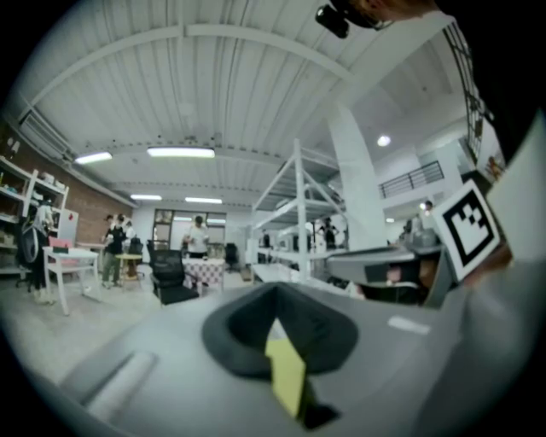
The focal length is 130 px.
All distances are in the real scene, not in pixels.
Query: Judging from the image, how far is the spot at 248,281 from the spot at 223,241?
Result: Roughly 6.6 feet
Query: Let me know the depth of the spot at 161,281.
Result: Roughly 4.1 feet
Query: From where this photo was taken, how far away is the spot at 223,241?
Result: Roughly 15.5 feet
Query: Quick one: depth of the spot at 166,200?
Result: Roughly 13.5 feet
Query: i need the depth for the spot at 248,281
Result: Roughly 11.3 feet
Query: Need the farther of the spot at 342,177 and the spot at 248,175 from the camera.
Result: The spot at 248,175
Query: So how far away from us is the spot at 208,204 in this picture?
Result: Roughly 15.5 feet
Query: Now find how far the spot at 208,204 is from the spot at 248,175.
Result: Roughly 8.1 feet
